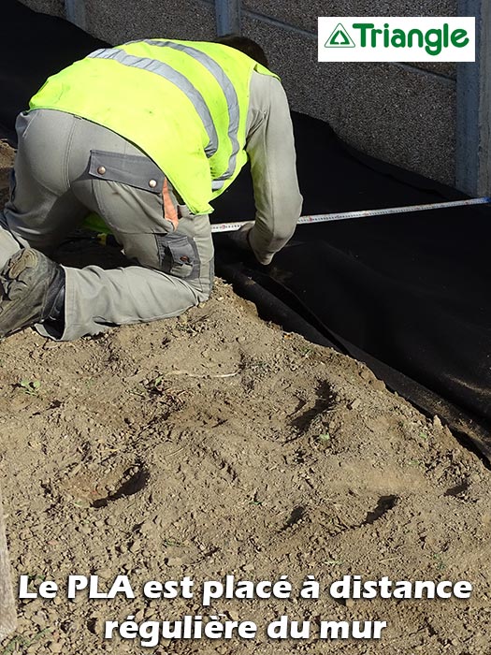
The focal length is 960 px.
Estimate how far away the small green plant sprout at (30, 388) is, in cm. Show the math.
Edges: (18, 387), (40, 387)
Actual span ≈ 7.2 cm
Span in the image = 40 - 18 = 22 px
Depth = focal length × actual span / span in the image = 960 × 7.2 / 22 = 314.2 cm
